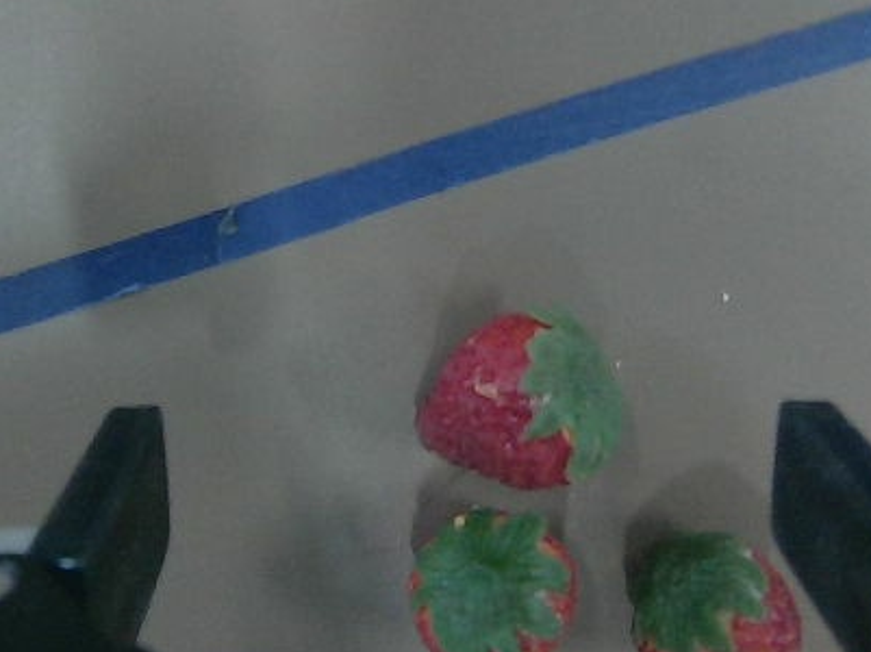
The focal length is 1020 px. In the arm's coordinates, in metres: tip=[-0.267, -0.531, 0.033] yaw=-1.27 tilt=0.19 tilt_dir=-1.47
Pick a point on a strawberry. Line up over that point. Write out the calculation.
Strawberry: at (491, 585)
Going straight down, the gripper lands at: (445, 385)
Offset right in the image ~ 0.007 m
Offset up in the image ~ -0.037 m
Image right, in the arm's axes = (cos(yaw), sin(yaw)) = (cos(-1.27), sin(-1.27)) = (0.296, -0.955)
Image up, in the arm's axes = (-sin(yaw), cos(yaw)) = (0.955, 0.296)
Move = offset right * image right + offset up * image up = 0.007 * (0.296, -0.955) + (-0.037) * (0.955, 0.296) = (-0.033, -0.018) m
Goal = tip + move = (-0.267, -0.531) + (-0.033, -0.018) = (-0.300, -0.549) m
Length of the move = sqrt((-0.033)**2 + (-0.018)**2) = 0.038 m
Already lined up (within 0.02 m)? 0.038 >= 0.02, so no
